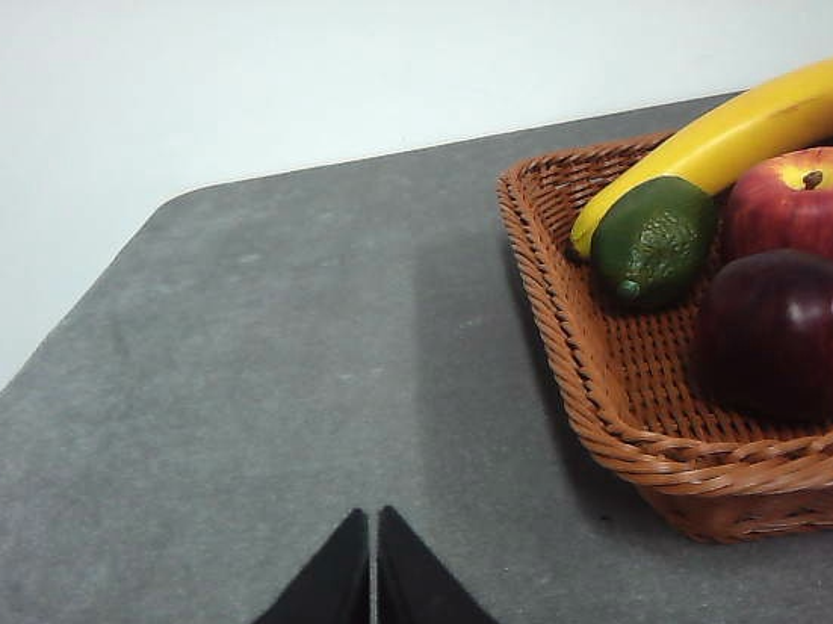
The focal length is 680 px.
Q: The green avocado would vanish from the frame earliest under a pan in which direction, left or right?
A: Left.
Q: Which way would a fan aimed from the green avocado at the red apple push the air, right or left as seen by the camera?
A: Right.
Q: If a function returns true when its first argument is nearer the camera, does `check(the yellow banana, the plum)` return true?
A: No.
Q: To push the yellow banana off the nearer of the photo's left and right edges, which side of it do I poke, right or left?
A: Left.
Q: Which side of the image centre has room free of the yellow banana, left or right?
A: Left.
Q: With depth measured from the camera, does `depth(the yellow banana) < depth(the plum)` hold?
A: No.
